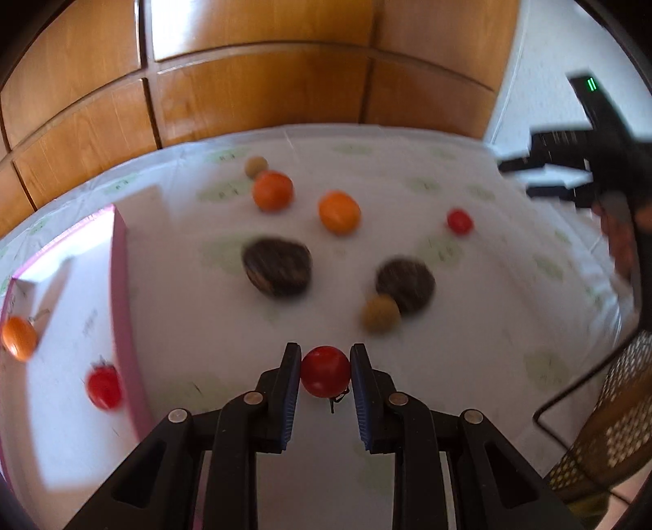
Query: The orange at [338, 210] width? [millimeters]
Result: 33
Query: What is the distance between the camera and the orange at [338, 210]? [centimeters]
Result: 19.7
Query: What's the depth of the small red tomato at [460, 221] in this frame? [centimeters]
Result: 22.2
